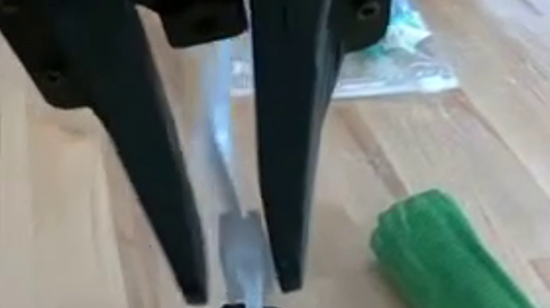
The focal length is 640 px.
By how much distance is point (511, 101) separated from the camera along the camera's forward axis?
1.605 feet

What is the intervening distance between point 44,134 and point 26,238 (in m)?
0.09

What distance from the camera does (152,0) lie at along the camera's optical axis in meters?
0.16

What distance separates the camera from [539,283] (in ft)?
1.17

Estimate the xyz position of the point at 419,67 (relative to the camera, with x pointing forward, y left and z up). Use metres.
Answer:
(0.482, -0.101, 0.060)

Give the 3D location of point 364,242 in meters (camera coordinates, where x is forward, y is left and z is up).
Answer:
(0.360, -0.049, -0.050)

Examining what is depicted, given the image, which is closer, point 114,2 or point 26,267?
point 114,2

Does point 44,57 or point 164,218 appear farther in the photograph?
point 44,57

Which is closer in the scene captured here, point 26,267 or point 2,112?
point 26,267

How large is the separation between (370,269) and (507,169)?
13.6 cm

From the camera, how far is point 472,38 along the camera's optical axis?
55.3 cm

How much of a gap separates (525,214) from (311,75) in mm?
315

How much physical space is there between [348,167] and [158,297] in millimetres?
155

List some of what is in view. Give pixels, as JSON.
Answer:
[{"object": "clear zipper bag", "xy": [230, 232]}]

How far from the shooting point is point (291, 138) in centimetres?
11.9

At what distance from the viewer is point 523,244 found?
37.7 centimetres

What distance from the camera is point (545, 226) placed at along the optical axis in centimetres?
39.1

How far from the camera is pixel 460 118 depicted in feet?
1.52
